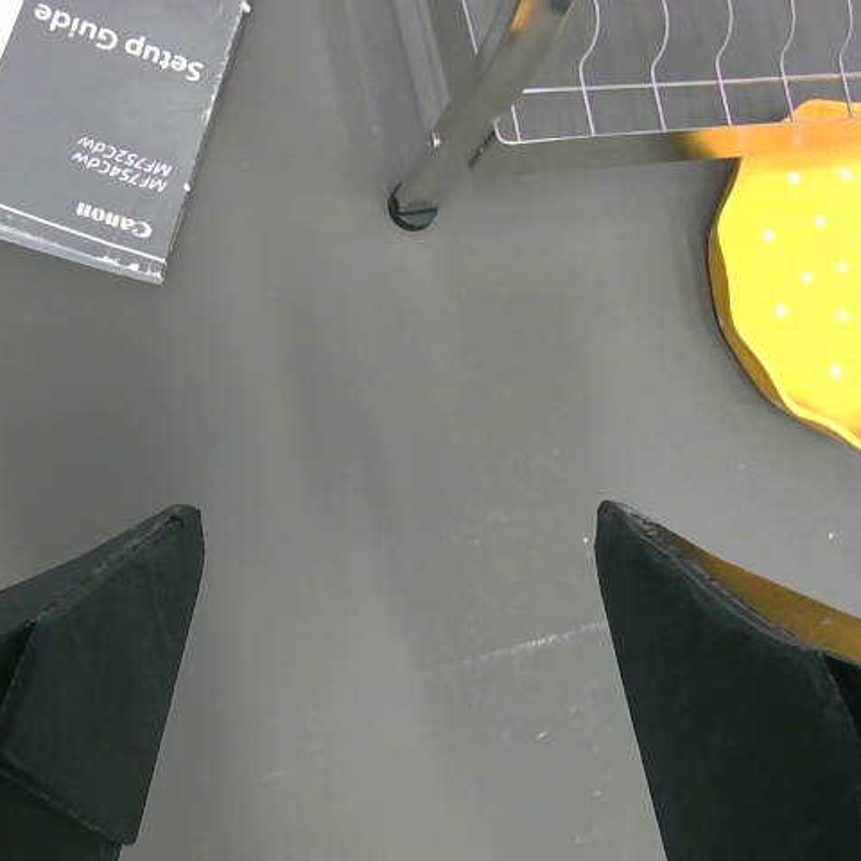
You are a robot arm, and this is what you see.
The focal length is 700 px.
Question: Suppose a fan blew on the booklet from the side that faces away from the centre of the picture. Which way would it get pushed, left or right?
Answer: right

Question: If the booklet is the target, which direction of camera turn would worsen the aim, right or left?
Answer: right

